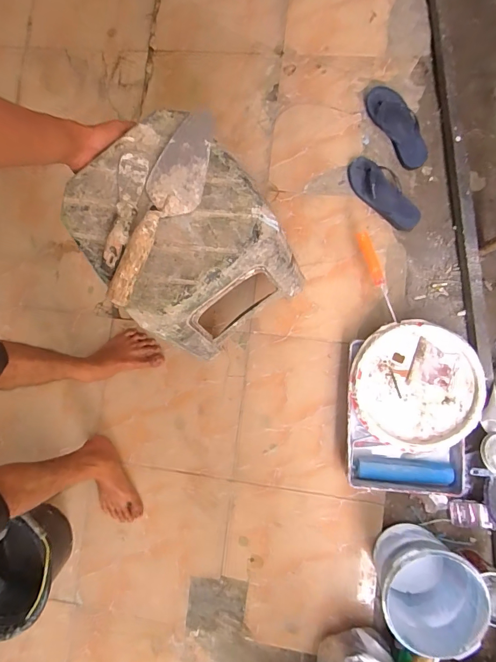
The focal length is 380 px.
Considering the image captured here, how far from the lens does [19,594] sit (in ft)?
3.434

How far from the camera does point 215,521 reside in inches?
40.90

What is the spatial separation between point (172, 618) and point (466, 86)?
5.269 feet

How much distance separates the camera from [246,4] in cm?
114.4

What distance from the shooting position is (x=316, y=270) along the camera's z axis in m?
1.064

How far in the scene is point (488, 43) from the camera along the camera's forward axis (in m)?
1.041

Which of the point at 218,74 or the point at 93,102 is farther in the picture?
the point at 93,102

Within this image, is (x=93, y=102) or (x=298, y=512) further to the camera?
(x=93, y=102)

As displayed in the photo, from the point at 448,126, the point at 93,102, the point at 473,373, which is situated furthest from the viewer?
the point at 93,102

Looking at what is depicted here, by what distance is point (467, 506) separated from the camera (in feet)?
3.172

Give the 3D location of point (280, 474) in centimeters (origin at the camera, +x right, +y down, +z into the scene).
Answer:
(8.7, 38.3, 102.5)

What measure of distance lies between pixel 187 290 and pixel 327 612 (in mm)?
953

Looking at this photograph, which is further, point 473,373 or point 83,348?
point 83,348

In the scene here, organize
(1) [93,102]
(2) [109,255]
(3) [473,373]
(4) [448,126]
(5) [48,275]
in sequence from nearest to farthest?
1. (2) [109,255]
2. (3) [473,373]
3. (4) [448,126]
4. (5) [48,275]
5. (1) [93,102]

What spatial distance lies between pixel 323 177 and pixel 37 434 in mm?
1100

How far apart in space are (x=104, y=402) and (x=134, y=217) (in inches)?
27.59

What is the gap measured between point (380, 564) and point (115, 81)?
1.525 m

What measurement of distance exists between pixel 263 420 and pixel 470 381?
0.523 metres

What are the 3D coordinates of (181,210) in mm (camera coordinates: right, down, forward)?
(-100, -181, 578)

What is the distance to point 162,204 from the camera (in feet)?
1.912

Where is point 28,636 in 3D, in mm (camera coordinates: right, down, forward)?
(-616, 858, 1079)

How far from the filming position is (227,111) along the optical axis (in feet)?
3.717

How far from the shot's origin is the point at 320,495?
3.321 ft
